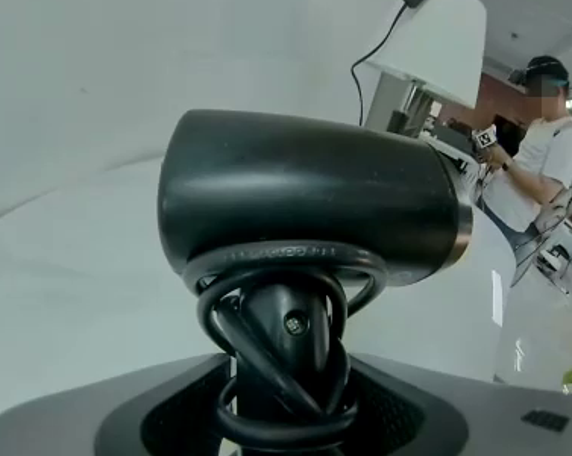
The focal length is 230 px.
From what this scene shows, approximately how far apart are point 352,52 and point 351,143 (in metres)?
0.744

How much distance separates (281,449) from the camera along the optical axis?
0.192ft

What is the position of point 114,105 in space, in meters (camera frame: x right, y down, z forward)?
(-0.238, -0.176, 0.258)

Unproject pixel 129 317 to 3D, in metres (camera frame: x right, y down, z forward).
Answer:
(-0.125, 0.070, 0.154)

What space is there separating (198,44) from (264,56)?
0.500 feet

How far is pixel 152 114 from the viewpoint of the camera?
30.9cm

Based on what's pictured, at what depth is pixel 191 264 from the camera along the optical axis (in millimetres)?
78

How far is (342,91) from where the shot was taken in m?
0.677

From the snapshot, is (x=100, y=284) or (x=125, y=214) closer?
(x=100, y=284)

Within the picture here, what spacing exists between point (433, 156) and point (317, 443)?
125mm

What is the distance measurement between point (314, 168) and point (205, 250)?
0.157 ft

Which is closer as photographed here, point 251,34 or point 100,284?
point 100,284

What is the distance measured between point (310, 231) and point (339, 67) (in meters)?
0.716

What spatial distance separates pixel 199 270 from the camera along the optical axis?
7.7 cm

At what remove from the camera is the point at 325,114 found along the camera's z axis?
0.685 metres

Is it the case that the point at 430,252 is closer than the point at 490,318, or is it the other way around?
the point at 430,252

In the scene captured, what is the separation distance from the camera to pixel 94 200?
243 millimetres

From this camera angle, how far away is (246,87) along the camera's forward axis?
41.6 cm

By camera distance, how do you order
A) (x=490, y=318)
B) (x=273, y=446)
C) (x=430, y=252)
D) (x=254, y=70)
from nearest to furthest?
1. (x=273, y=446)
2. (x=430, y=252)
3. (x=490, y=318)
4. (x=254, y=70)

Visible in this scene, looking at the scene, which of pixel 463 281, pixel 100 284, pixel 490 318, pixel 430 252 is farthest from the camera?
pixel 463 281

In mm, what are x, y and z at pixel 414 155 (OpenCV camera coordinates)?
(55, -32, 89)

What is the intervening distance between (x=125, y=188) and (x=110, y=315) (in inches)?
7.46

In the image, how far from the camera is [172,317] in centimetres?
16.3
